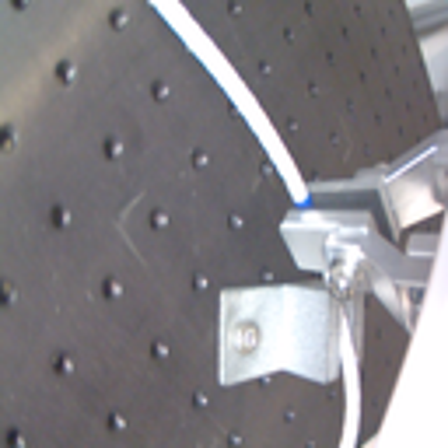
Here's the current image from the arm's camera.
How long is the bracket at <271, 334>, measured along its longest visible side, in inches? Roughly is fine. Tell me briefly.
The longest measurement of the bracket at <271, 334> is around 2 inches.
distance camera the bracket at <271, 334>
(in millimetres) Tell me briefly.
The distance from the camera to the bracket at <271, 334> is 157 millimetres.
